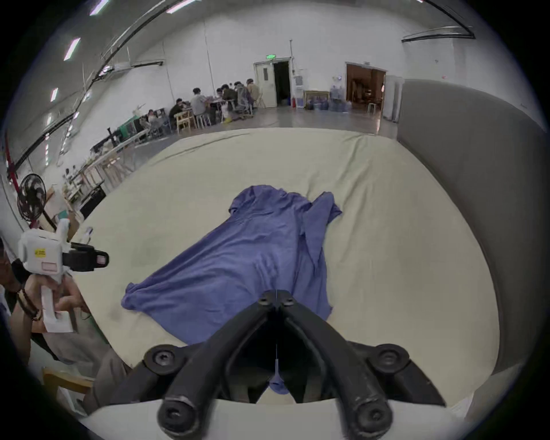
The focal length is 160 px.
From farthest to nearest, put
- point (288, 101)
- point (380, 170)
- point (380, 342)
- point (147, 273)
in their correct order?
point (288, 101)
point (380, 170)
point (147, 273)
point (380, 342)

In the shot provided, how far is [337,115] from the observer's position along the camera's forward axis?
172.34 inches

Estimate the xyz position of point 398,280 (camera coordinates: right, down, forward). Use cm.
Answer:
(25.8, 12.6, 26.1)

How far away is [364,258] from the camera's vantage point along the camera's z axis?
0.312 m

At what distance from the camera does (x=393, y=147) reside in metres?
0.785

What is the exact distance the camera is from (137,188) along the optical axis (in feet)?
2.244

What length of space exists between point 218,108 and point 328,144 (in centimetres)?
491.0

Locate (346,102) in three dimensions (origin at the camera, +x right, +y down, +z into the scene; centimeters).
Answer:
(250.2, -412.5, 438.4)

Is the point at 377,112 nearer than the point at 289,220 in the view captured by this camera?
No

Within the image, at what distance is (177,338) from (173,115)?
6137mm

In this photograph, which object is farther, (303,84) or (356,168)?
(303,84)

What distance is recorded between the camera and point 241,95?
3.616 m

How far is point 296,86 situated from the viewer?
478.8cm

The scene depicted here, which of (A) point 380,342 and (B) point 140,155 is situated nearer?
(A) point 380,342

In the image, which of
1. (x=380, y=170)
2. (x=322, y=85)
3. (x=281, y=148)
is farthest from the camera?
(x=322, y=85)

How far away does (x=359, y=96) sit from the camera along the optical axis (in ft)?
16.952

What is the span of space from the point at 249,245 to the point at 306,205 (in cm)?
18.5

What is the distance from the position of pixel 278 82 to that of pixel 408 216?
7436 millimetres

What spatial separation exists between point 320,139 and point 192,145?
2.940ft

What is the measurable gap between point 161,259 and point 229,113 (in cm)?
489.6

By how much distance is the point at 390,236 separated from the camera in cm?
34.3

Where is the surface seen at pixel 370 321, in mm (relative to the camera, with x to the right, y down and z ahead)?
(169, 180, 218)

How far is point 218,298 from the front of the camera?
0.271m
